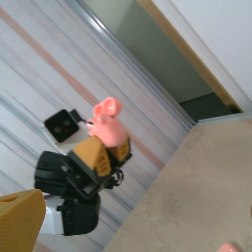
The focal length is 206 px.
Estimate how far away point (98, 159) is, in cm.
24.4
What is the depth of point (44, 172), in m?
0.344
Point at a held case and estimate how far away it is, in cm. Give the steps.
Location: (108, 126)
Edge pixels: (101, 102), (110, 147)
Apparent size = √((110 − 101)² + (147 − 102)²) = 46 px
True size ≈ 5.3 cm
Depth = focal length × true size / apparent size = 206 × 5.3 / 46 = 23.7 cm
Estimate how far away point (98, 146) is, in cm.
23.9
